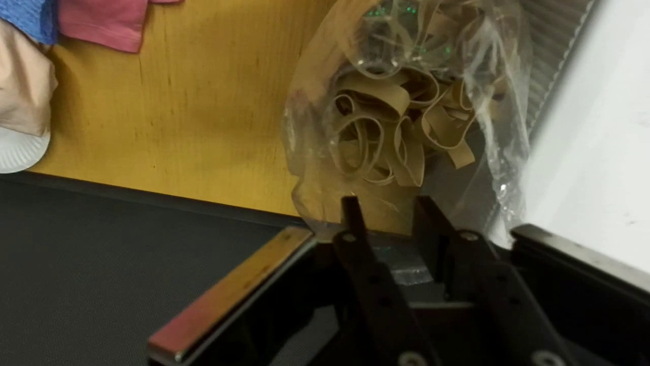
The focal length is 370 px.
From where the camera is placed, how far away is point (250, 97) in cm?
40.6

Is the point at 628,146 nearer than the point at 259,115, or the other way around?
the point at 628,146

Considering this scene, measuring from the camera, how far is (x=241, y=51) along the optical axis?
1.248ft

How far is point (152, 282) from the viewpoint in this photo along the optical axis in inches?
18.16

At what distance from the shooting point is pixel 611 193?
25.3 centimetres

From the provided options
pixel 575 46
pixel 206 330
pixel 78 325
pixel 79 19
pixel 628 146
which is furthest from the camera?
pixel 78 325

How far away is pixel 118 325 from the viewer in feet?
1.416

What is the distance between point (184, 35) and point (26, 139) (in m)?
0.256

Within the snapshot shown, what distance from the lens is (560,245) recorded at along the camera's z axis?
4.75 inches

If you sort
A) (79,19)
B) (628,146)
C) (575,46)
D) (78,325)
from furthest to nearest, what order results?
(78,325) > (79,19) > (628,146) > (575,46)

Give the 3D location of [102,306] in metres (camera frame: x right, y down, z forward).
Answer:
(-0.262, 0.146, 0.440)

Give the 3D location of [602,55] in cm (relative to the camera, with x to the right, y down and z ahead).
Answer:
(14.9, -6.9, 20.0)

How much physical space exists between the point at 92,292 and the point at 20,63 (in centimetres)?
26.1

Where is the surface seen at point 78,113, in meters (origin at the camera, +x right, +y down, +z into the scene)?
(-0.289, -0.082, 0.439)

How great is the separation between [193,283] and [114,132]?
20.7 centimetres

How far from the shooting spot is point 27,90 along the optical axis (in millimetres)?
359

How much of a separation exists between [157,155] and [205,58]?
0.147 meters

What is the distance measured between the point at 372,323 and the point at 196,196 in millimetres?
453

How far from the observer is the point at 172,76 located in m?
0.402

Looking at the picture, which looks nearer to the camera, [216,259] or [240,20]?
[240,20]

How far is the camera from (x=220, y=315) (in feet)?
0.291

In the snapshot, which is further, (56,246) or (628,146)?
(56,246)

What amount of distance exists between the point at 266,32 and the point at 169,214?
28.9cm
